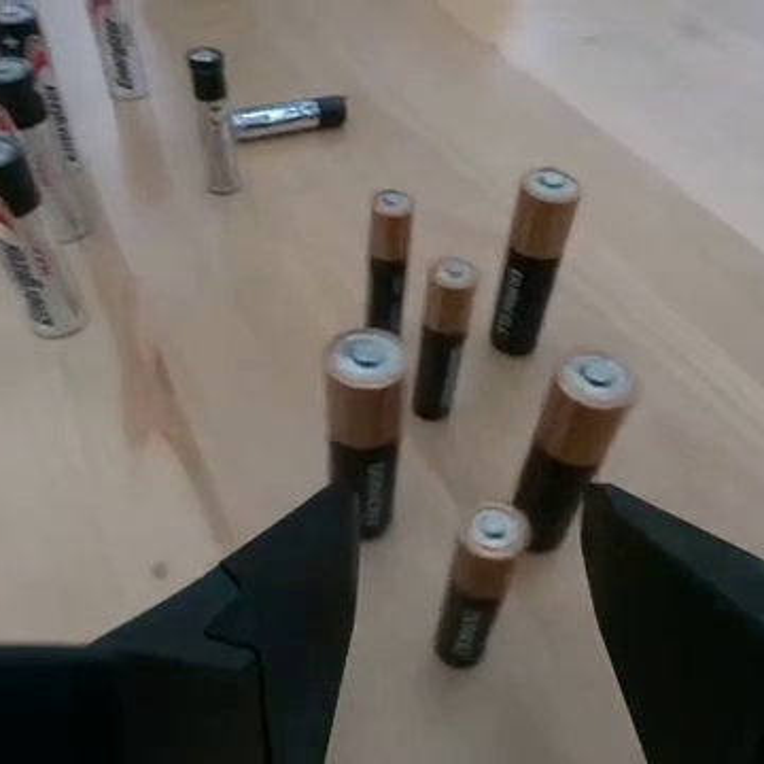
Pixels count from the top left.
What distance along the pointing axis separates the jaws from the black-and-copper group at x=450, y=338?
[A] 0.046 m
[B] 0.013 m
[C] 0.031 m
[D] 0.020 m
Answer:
A
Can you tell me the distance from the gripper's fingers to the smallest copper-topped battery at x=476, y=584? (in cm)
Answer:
1.2 cm
